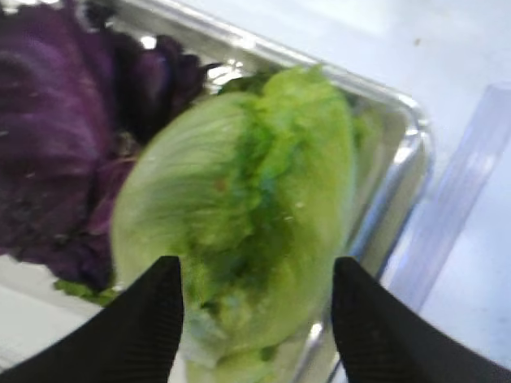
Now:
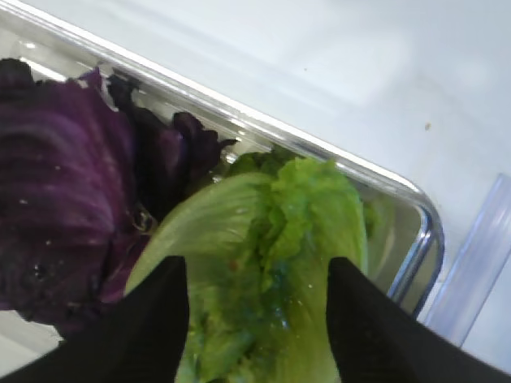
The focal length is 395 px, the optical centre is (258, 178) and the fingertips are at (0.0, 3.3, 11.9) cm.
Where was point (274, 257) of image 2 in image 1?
[262, 176]
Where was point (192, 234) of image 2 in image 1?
[177, 155]
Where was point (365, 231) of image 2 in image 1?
[354, 142]
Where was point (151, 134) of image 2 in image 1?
[132, 58]
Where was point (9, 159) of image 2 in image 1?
out of view
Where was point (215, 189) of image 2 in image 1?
[200, 109]
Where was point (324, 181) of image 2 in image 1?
[311, 91]
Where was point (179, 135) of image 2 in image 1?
[161, 58]
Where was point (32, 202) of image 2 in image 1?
[10, 133]
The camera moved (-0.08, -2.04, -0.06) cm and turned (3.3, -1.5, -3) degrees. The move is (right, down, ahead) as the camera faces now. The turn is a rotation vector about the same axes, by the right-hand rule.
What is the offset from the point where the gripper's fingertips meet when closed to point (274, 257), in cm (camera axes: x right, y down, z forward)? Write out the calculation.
Match in image 1: (262, 176)
Lens distortion: small
With the camera's turn undone = (262, 176) rotated by (-3.3, 1.5, 3) degrees = (272, 199)
Disparity in y = 199 − 257 = -58 px
Pixels from centre = 199 − 178 = 21 px
Depth = (focal length × move down − pixels from centre × move ahead) / disparity = (395 × (-2.04) − 21 × (-0.06)) / (-58) = (-805.8 − (-1.26)) / (-58) = -804.54 / (-58) = 13.9 cm
Right of the camera = (x − centre x) × depth / focal length = (274 − 258) × 13.9 / 395 = 0.6 cm
Down from the camera = (y − centre y) × depth / focal length = (257 − 178) × 13.9 / 395 = 2.8 cm
From the fingertips = (right, down, depth) − fingertips = (0.6, 2.8, 13.9) − (0.0, 3.3, 11.9) = (0.6, -0.5, 2.0) cm
Between the fingers? no
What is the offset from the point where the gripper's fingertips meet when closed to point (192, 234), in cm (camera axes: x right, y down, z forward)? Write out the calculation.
Match in image 1: (177, 155)
Lens distortion: small
With the camera's turn undone = (177, 155) rotated by (-3.3, 1.5, 3) degrees = (189, 174)
Disparity in y = 174 − 234 = -60 px
Pixels from centre = 174 − 178 = -4 px
Depth = (focal length × move down − pixels from centre × move ahead) / disparity = (395 × (-2.04) − (-4) × (-0.06)) / (-60) = (-805.8 − 0.24) / (-60) = -806.04 / (-60) = 13.4 cm
Right of the camera = (x − centre x) × depth / focal length = (192 − 258) × 13.4 / 395 = -2.2 cm
Down from the camera = (y − centre y) × depth / focal length = (234 − 178) × 13.4 / 395 = 1.9 cm
From the fingertips = (right, down, depth) − fingertips = (-2.2, 1.9, 13.4) − (0.0, 3.3, 11.9) = (-2.2, -1.4, 1.5) cm
Between the fingers? no
